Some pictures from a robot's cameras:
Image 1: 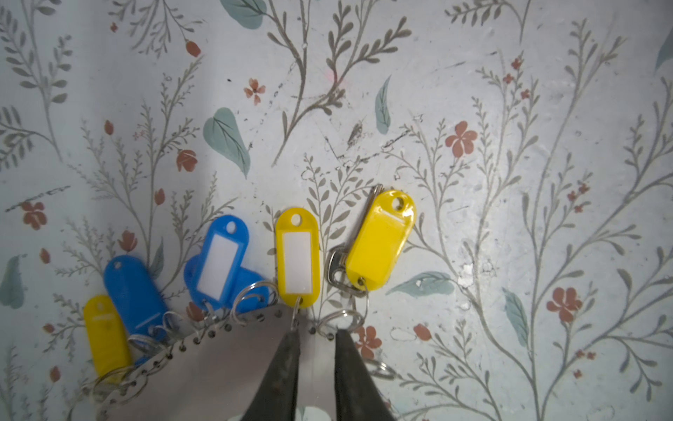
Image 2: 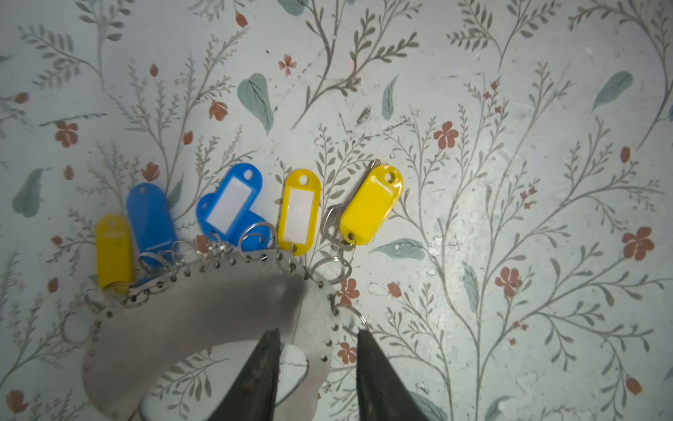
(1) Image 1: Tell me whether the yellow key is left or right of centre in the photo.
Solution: left
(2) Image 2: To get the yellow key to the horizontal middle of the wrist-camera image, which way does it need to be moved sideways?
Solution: right
